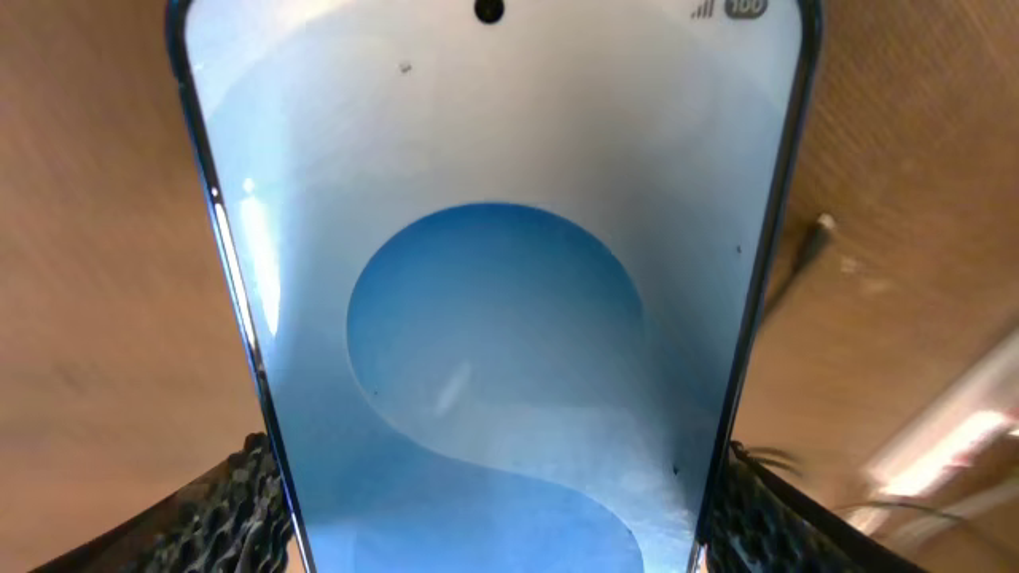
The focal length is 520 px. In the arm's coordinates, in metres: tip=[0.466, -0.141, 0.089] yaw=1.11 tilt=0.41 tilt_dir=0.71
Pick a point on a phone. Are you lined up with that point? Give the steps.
Phone: pixel (497, 166)
Where the gripper would land: (505, 470)
Gap right in the picture ~ 0.001 m
Gap up in the picture ~ 0.056 m
Picture right, in the arm's axes = (cos(yaw), sin(yaw)) = (cos(1.11), sin(1.11)) = (0.445, 0.896)
Picture up, in the arm's axes = (-sin(yaw), cos(yaw)) = (-0.896, 0.445)
Move = gap right * picture right + gap up * picture up = 0.001 * (0.445, 0.896) + 0.056 * (-0.896, 0.445) = (-0.050, 0.026) m
Goal = tip + move = (0.466, -0.141) + (-0.050, 0.026) = (0.416, -0.115) m
Distance to move = sqrt((-0.050)**2 + 0.026**2) = 0.056 m
Lined up (within 0.02 m)? 0.056 >= 0.02, so no
